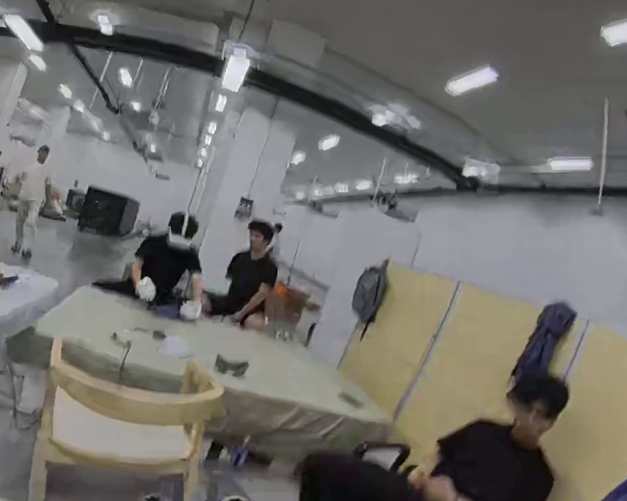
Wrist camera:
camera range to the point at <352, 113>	20.5ft
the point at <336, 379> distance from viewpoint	7.7ft
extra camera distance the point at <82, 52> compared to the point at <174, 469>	14.8ft
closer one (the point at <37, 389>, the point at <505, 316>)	the point at <37, 389>
